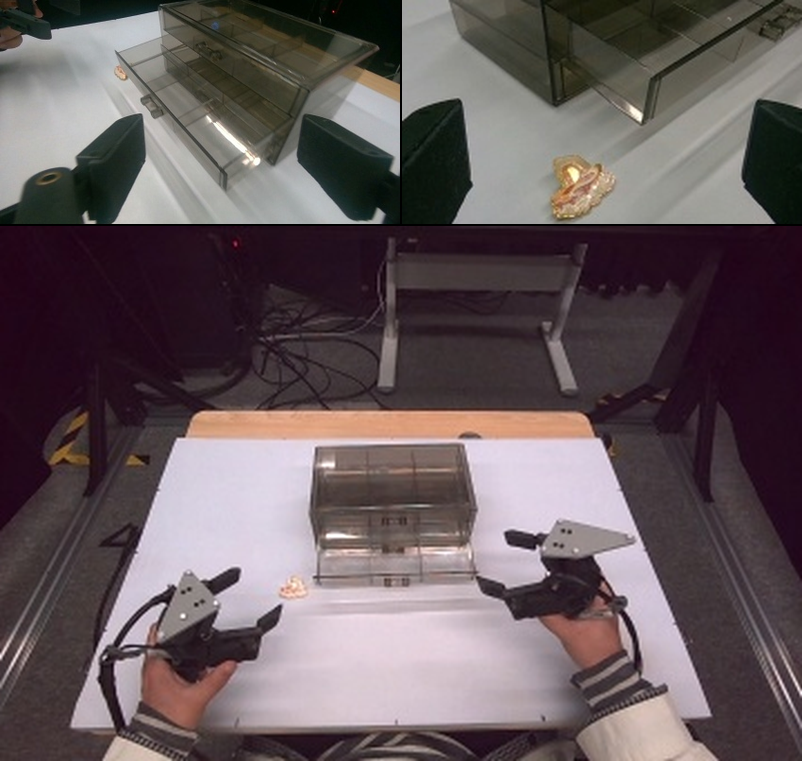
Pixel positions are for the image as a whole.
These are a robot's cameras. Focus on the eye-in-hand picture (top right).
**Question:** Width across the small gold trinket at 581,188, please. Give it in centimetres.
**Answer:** 2.6 cm

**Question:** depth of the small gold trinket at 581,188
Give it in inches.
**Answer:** 7.6 in

